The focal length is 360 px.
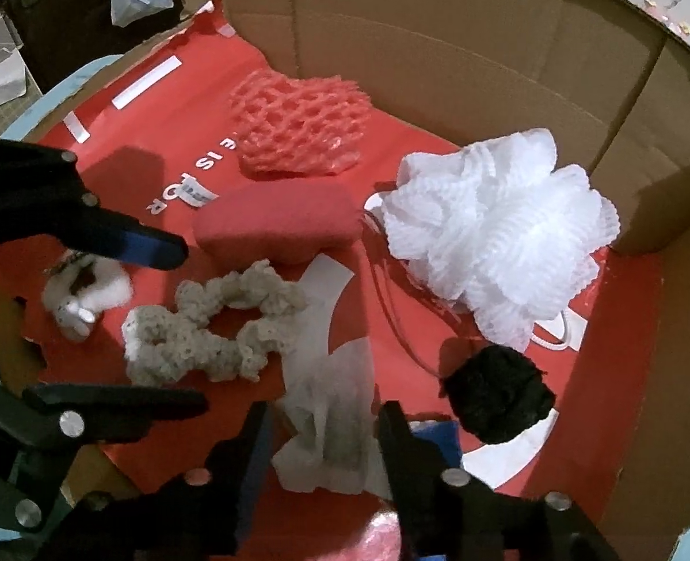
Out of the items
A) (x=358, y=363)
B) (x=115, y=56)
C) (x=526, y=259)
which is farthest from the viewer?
(x=115, y=56)

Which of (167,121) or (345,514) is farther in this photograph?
(167,121)

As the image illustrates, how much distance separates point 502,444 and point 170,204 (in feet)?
0.699

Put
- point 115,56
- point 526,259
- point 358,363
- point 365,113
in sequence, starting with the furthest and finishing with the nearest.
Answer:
point 115,56 > point 365,113 > point 358,363 > point 526,259

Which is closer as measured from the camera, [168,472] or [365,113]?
[168,472]

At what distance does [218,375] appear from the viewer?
0.127 m

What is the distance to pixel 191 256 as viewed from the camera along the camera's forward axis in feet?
0.545

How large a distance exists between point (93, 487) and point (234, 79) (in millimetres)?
267

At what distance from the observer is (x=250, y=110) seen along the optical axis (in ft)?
0.474

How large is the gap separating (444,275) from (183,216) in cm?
14.1

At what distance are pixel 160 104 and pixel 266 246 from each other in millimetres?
158

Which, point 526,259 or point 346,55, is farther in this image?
point 346,55

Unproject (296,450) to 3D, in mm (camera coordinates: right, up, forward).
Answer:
(-17, -60, 115)

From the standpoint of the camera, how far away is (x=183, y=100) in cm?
20.8

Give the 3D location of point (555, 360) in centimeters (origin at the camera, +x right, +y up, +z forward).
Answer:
(10.3, -3.6, 14.7)

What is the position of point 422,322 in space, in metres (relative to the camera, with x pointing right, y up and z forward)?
(0.035, -0.018, 0.154)

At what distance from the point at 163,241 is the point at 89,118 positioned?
0.485 ft

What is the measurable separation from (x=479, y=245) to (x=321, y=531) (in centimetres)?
12.2

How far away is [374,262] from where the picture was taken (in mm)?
167

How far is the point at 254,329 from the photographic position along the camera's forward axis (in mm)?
129

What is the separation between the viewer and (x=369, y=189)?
18.8 centimetres

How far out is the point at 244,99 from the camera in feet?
0.465

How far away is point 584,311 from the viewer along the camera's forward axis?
16.0cm
